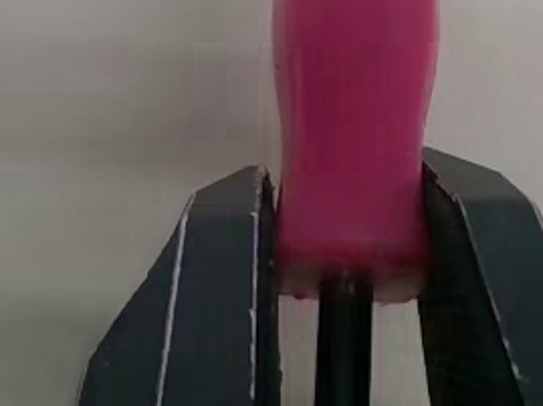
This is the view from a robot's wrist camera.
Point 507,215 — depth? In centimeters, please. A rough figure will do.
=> 8 cm
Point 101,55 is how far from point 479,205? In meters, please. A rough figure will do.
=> 0.09 m
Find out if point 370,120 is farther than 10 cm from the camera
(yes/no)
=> No
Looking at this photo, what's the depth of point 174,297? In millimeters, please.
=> 68 mm
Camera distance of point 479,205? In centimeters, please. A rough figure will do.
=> 8 cm
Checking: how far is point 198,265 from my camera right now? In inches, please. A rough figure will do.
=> 3 in
